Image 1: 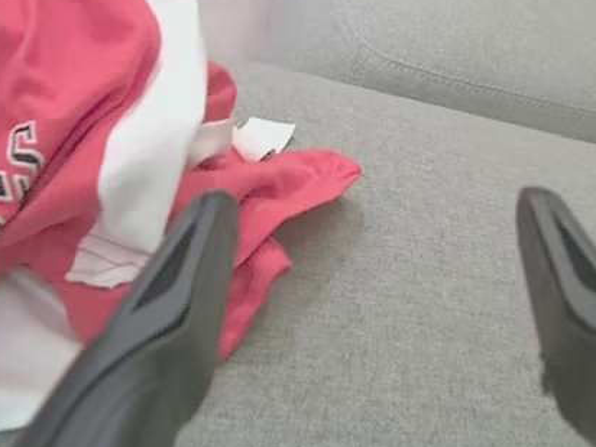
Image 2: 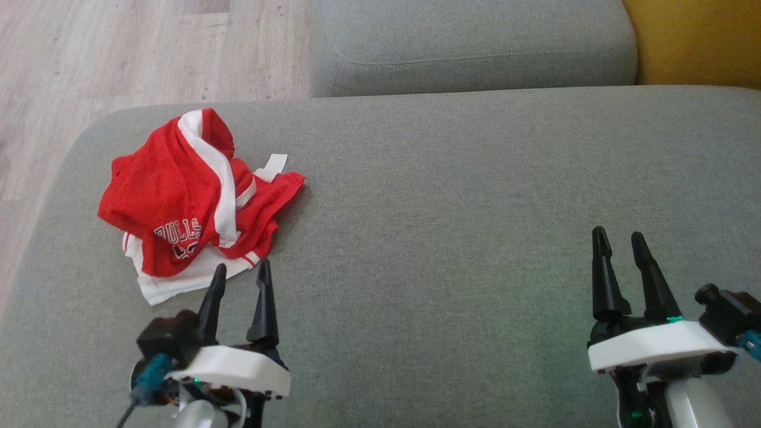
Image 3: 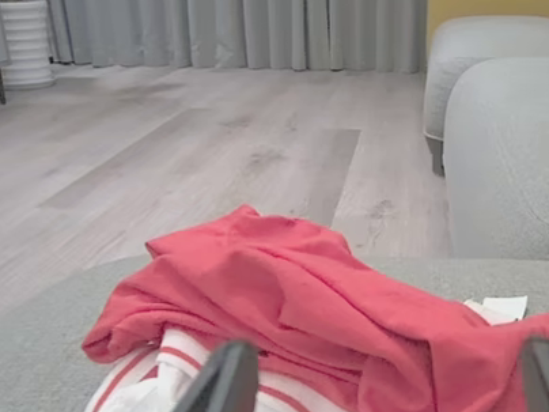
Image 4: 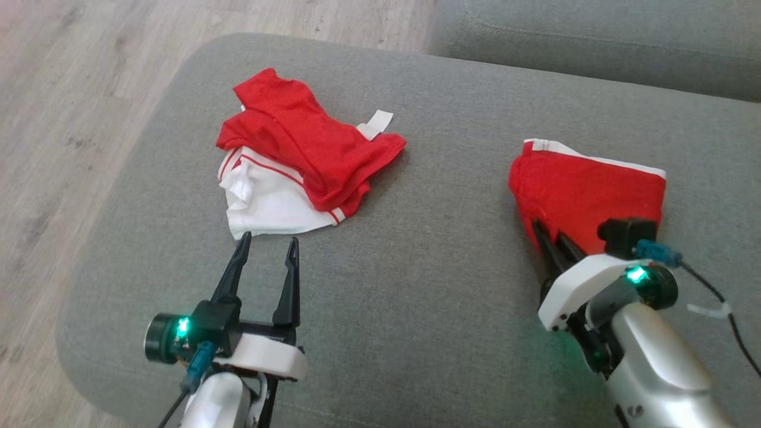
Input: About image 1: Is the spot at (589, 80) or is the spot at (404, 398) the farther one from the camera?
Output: Checking the spot at (589, 80) against the spot at (404, 398), the farther from the camera turns out to be the spot at (589, 80).
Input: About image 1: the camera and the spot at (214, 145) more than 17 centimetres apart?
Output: yep
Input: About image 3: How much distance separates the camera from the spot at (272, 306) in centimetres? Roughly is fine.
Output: The spot at (272, 306) has a depth from the camera of 26 centimetres.
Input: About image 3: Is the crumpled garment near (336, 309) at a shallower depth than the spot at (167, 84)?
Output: yep
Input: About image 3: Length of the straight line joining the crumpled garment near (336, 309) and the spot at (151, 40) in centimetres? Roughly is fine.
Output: The vector from the crumpled garment near (336, 309) to the spot at (151, 40) has a length of 386 centimetres.
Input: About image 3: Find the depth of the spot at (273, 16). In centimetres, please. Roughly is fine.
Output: The spot at (273, 16) has a depth from the camera of 378 centimetres.
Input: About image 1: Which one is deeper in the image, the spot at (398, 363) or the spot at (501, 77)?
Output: Given the spot at (501, 77) and the spot at (398, 363), the farther one from the lens is the spot at (501, 77).
